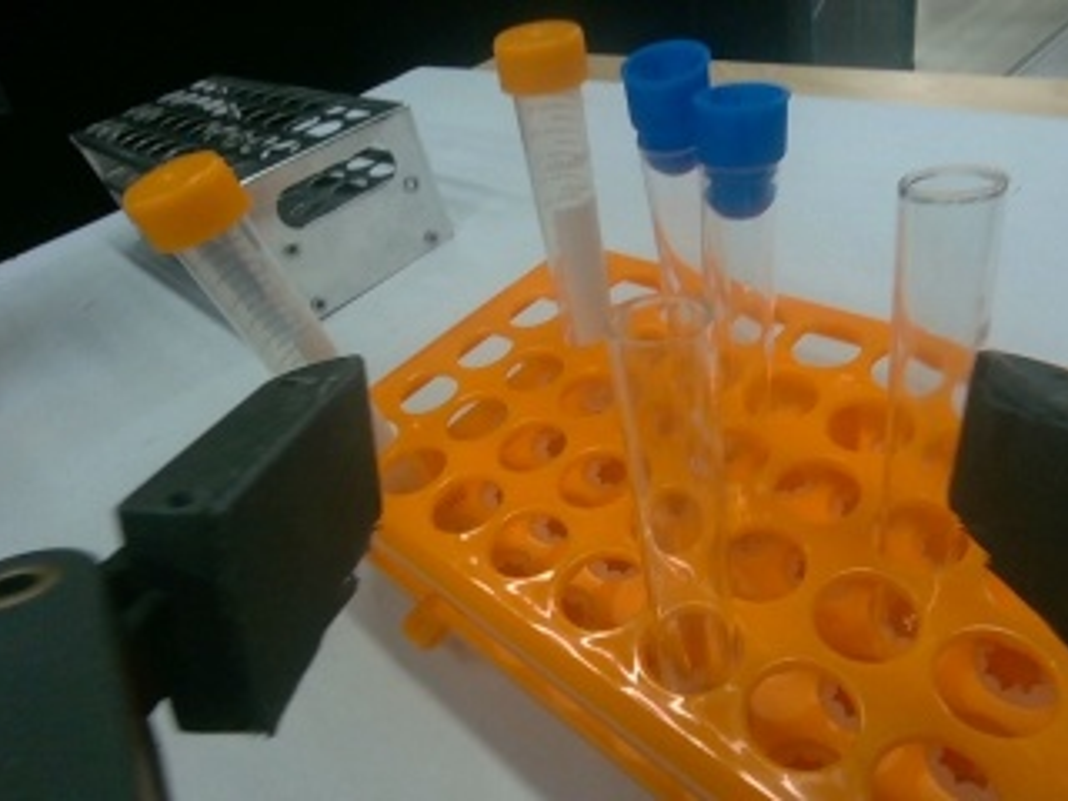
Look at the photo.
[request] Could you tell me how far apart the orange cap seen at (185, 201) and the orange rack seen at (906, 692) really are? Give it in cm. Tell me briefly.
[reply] Estimated: 15.7 cm.
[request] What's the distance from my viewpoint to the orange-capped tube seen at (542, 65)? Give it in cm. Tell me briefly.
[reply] It's roughly 16.2 cm from the lens.
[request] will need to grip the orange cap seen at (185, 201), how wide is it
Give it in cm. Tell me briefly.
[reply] About 2.1 cm across.
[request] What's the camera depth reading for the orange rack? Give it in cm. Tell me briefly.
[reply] The camera is 11.9 cm from the orange rack.
